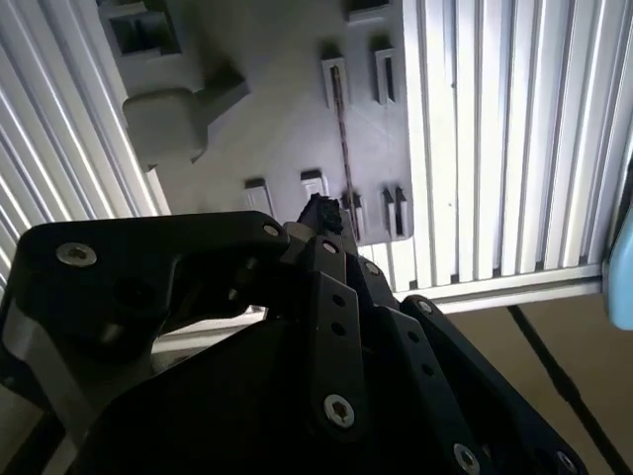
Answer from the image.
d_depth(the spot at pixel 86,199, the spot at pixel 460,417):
266 mm
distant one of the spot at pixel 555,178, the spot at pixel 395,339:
the spot at pixel 555,178
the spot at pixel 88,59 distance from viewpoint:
286 mm
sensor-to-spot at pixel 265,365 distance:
74 mm
